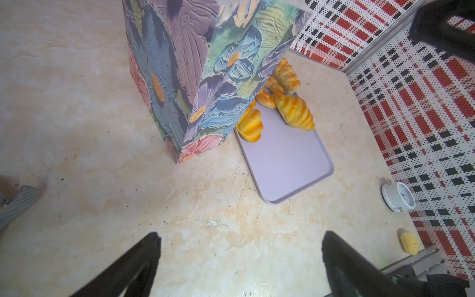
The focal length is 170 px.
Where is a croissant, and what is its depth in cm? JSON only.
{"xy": [294, 110], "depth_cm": 44.0}
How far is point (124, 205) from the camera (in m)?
0.259
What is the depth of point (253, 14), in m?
0.123
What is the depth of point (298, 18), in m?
0.151
